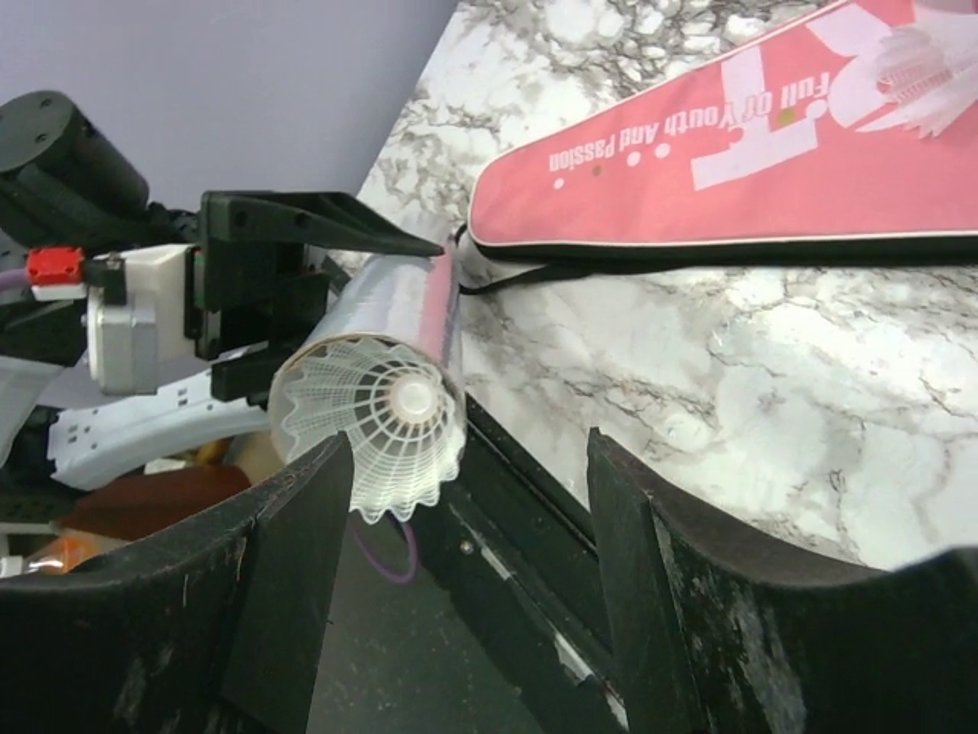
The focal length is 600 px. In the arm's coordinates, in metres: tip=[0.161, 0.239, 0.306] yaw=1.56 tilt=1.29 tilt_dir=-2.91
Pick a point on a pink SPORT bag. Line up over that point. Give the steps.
Pink SPORT bag: pixel (819, 146)
Going straight down, the gripper lands at: (791, 517)
Error right in the picture ≈ 0.061 m
Error up in the picture ≈ 0.228 m
Picture right, in the arm's axes = (cos(yaw), sin(yaw)) = (cos(1.56), sin(1.56)) = (0.011, 1.000)
Picture up, in the arm's axes = (-sin(yaw), cos(yaw)) = (-1.000, 0.011)
Move = error right × picture right + error up × picture up = 0.061 × (0.011, 1.000) + 0.228 × (-1.000, 0.011) = (-0.227, 0.064) m
New position = tip + move = (0.161, 0.239) + (-0.227, 0.064) = (-0.066, 0.303) m
Length of the move = √((-0.227)² + 0.064²) = 0.236 m
Lined up already (within 0.02 m)? 0.236 ≥ 0.02, so no
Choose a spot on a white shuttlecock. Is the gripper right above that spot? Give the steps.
White shuttlecock: pixel (372, 389)
Going straight down, the gripper lands at: (791, 517)
Error right in the picture ≈ -0.060 m
Error up in the picture ≈ 0.032 m
Picture right, in the arm's axes = (cos(yaw), sin(yaw)) = (cos(1.56), sin(1.56)) = (0.011, 1.000)
Picture up, in the arm's axes = (-sin(yaw), cos(yaw)) = (-1.000, 0.011)
Move = error right × picture right + error up × picture up = -0.060 × (0.011, 1.000) + 0.032 × (-1.000, 0.011) = (-0.033, -0.060) m
New position = tip + move = (0.161, 0.239) + (-0.033, -0.060) = (0.128, 0.179) m
Length of the move = √((-0.033)² + (-0.060)²) = 0.068 m
Lined up (within 0.02 m)? 0.068 ≥ 0.02, so no
